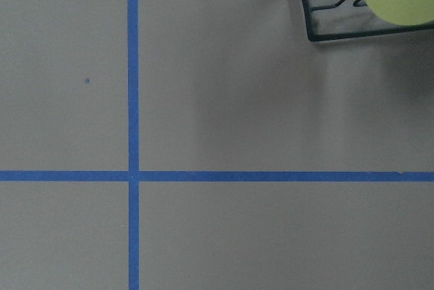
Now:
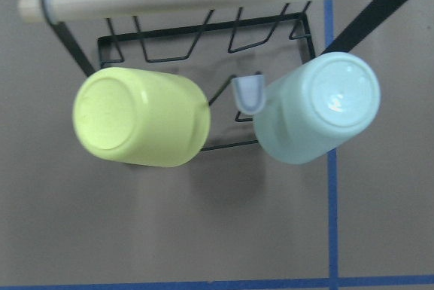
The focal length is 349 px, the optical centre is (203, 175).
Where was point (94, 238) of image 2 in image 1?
[282, 124]
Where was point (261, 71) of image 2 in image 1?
out of view
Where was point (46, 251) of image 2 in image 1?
[233, 137]
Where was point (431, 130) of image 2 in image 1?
out of view
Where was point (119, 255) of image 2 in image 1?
[308, 143]
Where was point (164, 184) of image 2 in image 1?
[355, 69]
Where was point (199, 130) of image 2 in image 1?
out of view
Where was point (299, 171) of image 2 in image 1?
out of view
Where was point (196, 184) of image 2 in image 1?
[388, 69]
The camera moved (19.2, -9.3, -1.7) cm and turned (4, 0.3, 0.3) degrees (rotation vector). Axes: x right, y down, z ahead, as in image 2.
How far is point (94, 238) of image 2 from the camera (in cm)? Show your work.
In image 1: (282, 124)
Lens distortion: small
With the camera's turn undone = (282, 124) rotated by (-4, -0.3, -0.3) degrees = (279, 148)
Parallax in x = 279 − 94 = 185 px
Pixels from centre = 279 − 203 = 76 px
Depth = (focal length × move right − pixels from centre × move ahead) / parallax = (349 × 19.2 − 76 × (-1.7)) / 185 = (6700.8 − (-129.2)) / 185 = 6830 / 185 = 36.9 cm
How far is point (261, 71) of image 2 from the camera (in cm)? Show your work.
In image 1: out of view, so can't triangulate
Estimated depth ≈ 38.4 cm
